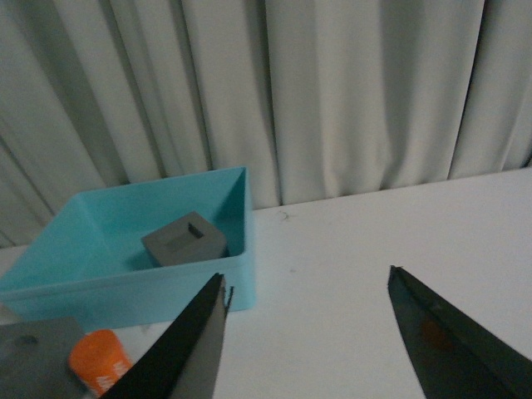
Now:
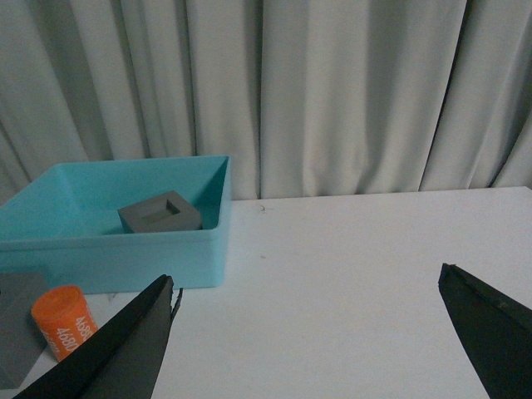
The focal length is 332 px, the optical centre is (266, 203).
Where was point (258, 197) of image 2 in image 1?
[280, 203]
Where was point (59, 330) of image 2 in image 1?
[99, 378]
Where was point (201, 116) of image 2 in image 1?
[213, 131]
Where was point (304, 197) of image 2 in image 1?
[327, 199]
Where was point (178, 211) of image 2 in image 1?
[201, 235]
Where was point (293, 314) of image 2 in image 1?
[332, 333]
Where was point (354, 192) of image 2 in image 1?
[379, 188]
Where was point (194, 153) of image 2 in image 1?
[210, 164]
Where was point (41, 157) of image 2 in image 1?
[60, 189]
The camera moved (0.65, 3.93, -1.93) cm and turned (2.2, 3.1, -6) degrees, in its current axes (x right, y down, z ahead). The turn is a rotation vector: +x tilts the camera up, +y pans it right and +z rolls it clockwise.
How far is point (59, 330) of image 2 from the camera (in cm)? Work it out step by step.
In image 1: (99, 378)
Lens distortion: small
Corrected for the turn = (99, 378) rotated by (-2.2, -3.1, 6) degrees = (53, 380)
Shift in y = 380 - 330 = 50 px
Pixels from centre = 380 - 203 = 177 px
Depth = (focal length * move down - pixels from centre * move ahead) / shift = (332 * 3.93 - 177 * (-1.93)) / 50 = (1304.76 - (-341.61)) / 50 = 1646.37 / 50 = 32.9 cm
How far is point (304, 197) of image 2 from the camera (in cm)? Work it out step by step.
In image 1: (327, 199)
Lens distortion: small
Corrected for the turn = (327, 199) rotated by (-2.2, -3.1, 6) degrees = (308, 217)
Shift in y = 217 - 197 = 20 px
Pixels from centre = 217 - 203 = 14 px
Depth = (focal length * move down - pixels from centre * move ahead) / shift = (332 * 3.93 - 14 * (-1.93)) / 20 = (1304.76 - (-27.02)) / 20 = 1331.78 / 20 = 66.6 cm
